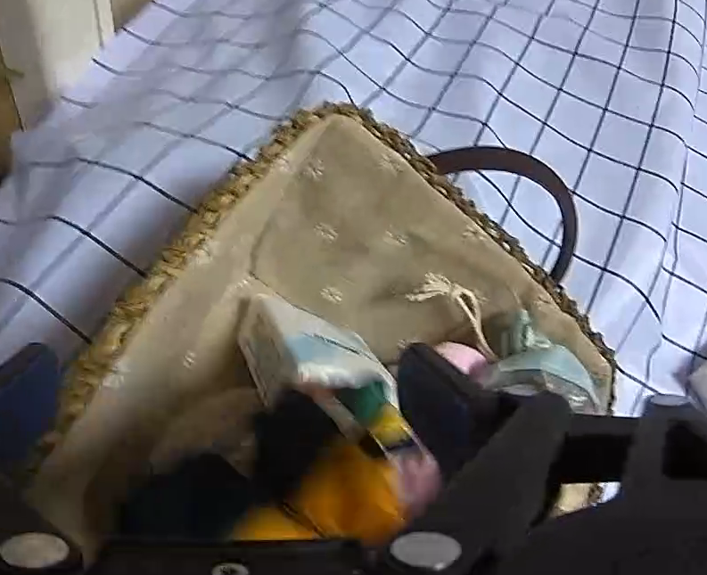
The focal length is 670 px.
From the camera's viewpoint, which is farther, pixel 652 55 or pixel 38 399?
pixel 652 55

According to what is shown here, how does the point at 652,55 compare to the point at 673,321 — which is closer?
the point at 673,321

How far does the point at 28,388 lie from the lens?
0.113 meters

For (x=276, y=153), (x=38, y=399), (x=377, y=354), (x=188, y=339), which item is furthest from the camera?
(x=377, y=354)

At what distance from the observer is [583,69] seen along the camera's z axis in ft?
1.407

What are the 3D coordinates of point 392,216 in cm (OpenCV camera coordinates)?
(1.5, -2.7, 25.5)

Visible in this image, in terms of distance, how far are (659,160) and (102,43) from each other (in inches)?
15.89

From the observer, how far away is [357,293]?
0.927 ft

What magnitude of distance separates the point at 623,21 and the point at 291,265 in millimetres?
360

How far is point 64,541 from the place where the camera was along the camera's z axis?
0.060 m

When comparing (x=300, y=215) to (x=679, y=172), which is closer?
(x=300, y=215)

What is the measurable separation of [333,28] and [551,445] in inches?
14.47

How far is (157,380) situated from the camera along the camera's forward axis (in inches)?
8.44

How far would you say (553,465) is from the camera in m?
0.084

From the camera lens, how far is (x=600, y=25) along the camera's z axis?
1.516 feet

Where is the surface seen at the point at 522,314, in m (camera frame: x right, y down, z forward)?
(0.069, 0.012, 0.267)

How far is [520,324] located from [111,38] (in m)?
0.373

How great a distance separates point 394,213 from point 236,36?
0.244m

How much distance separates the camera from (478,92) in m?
0.395

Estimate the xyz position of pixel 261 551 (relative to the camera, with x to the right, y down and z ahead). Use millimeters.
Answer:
(-8, 27, 64)

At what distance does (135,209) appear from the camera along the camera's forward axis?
0.976ft

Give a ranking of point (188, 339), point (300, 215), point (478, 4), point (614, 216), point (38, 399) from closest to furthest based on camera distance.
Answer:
point (38, 399) < point (188, 339) < point (300, 215) < point (614, 216) < point (478, 4)
